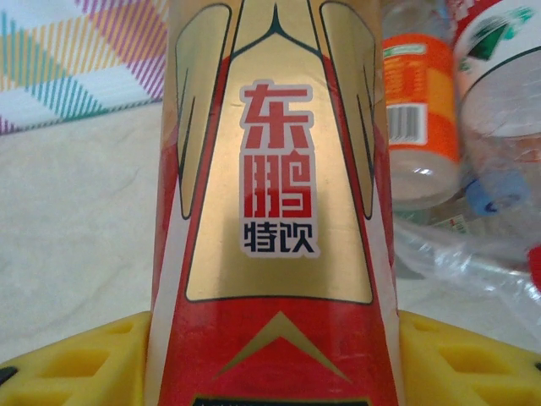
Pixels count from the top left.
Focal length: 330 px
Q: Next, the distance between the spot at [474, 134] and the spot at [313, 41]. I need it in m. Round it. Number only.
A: 0.14
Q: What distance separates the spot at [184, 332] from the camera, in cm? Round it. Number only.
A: 6
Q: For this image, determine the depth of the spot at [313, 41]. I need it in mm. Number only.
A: 75
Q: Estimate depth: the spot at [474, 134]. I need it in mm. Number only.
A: 173
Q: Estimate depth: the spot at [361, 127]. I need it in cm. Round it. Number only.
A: 7
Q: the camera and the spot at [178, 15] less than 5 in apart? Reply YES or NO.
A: YES
